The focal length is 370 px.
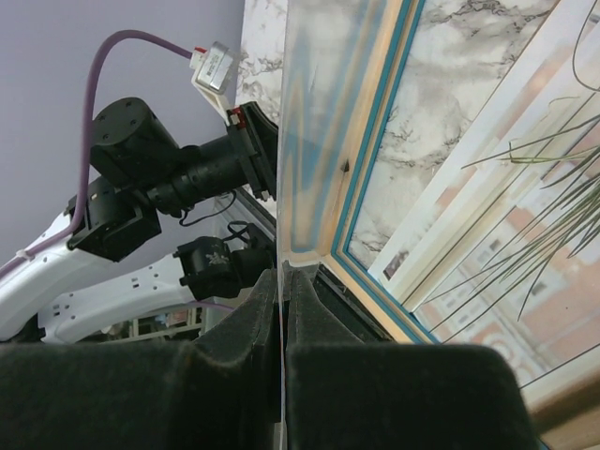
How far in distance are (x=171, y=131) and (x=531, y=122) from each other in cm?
63.9

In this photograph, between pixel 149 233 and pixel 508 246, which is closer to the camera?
pixel 508 246

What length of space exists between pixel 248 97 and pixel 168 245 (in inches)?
15.22

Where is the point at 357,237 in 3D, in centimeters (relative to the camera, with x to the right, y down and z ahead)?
(6.4, 1.2, 42.6)

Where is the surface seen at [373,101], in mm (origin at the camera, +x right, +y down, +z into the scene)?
(72, -126, 370)

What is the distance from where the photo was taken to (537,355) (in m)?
0.26

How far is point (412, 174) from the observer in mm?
349

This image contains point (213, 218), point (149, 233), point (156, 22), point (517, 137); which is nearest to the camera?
point (517, 137)

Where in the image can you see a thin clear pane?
(309,122)

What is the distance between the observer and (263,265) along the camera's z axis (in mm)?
583

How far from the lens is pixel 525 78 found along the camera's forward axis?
0.25 m

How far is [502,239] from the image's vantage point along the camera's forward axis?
27.4 cm

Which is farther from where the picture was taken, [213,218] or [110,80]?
[213,218]

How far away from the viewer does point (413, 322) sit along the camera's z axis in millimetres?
354

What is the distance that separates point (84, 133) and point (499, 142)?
33.4 centimetres

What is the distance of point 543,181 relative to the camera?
0.25m

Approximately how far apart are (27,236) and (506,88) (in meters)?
0.79

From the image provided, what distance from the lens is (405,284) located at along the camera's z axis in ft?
1.19
